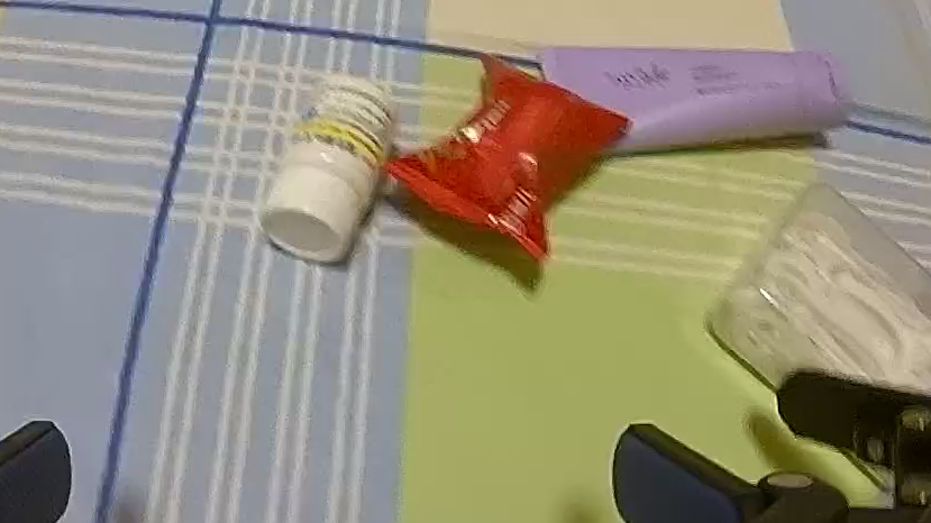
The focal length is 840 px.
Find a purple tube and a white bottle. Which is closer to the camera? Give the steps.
Purple tube: at (686, 100), depth: about 25.6 cm
White bottle: at (318, 201), depth: about 21.7 cm
Depths: 21.7 < 25.6
Closer: white bottle
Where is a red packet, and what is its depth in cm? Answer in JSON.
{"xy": [530, 140], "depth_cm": 22.7}
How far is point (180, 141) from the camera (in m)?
0.249
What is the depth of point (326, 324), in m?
0.224
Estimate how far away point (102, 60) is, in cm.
26.2
